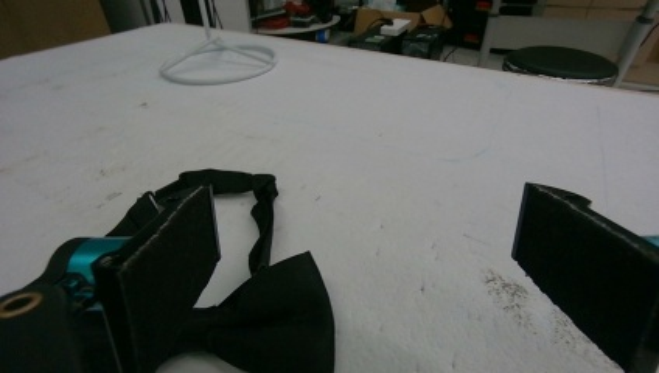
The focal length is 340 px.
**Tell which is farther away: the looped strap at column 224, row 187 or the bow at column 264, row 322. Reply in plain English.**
The looped strap is farther.

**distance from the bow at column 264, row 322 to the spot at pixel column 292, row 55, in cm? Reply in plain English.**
About 37.7 cm, straight-line.

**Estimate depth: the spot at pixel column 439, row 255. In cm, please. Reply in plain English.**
Close to 16.6 cm.

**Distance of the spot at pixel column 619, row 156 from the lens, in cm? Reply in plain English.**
Looks like 23.2 cm.

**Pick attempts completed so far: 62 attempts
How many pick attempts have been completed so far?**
So far, 62 attempts have been completed.

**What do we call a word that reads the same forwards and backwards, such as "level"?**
A word that reads the same in both directions is called a palindrome.

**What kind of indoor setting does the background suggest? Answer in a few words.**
A cluttered workshop or lab

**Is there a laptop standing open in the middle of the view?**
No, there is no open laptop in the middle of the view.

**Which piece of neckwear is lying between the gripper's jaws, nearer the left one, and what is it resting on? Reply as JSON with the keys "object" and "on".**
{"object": "black bow tie", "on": "white tabletop"}

